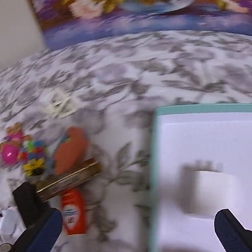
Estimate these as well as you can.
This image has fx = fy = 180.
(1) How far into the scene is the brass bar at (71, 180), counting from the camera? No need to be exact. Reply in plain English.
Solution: The distance between the lens and the brass bar at (71, 180) is 0.19 m.
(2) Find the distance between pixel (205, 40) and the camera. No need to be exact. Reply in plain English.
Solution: From the lens, pixel (205, 40) is about 0.33 m away.
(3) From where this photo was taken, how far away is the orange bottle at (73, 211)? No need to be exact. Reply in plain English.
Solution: The scene depth at the orange bottle at (73, 211) is 0.18 m.
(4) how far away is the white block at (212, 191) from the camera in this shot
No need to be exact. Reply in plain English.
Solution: In camera coordinates, the white block at (212, 191) has a depth of 0.14 m.
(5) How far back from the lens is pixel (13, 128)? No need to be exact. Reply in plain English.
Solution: From the viewpoint of this photo, pixel (13, 128) is 0.28 m away.
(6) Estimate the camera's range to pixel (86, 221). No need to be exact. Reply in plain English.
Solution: Pixel (86, 221) sits 0.18 m from the camera.
